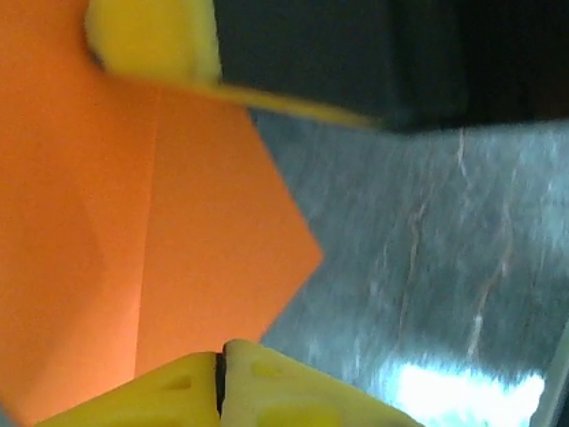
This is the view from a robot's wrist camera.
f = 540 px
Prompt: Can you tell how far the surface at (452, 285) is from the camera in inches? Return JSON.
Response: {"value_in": 9.4}

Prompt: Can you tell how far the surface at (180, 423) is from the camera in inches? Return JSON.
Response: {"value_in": 2.8}

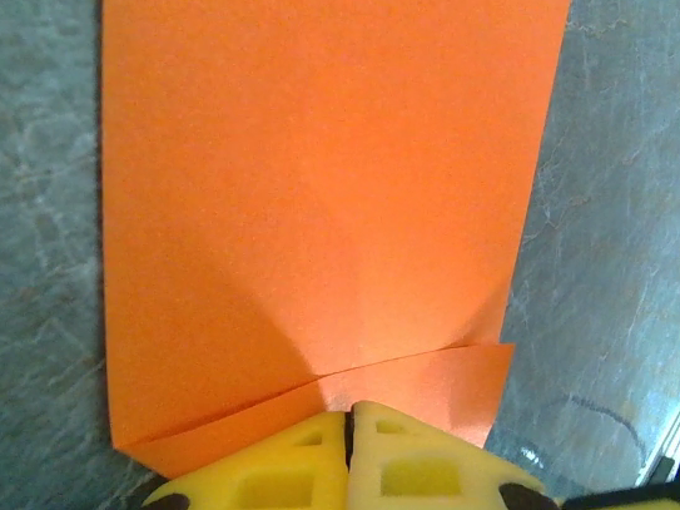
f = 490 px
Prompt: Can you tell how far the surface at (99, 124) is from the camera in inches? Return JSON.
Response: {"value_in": 2.2}

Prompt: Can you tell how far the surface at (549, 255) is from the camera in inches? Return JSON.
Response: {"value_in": 6.1}

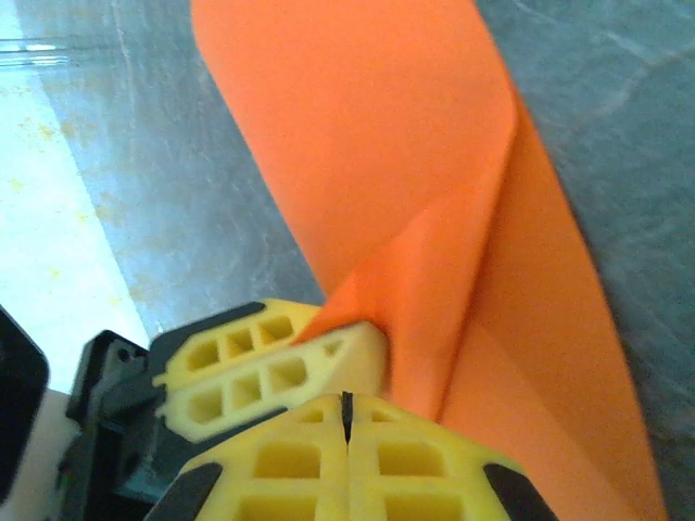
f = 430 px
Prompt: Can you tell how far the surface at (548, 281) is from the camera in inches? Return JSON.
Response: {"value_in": 3.2}

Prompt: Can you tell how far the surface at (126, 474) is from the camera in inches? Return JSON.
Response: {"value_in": 4.4}

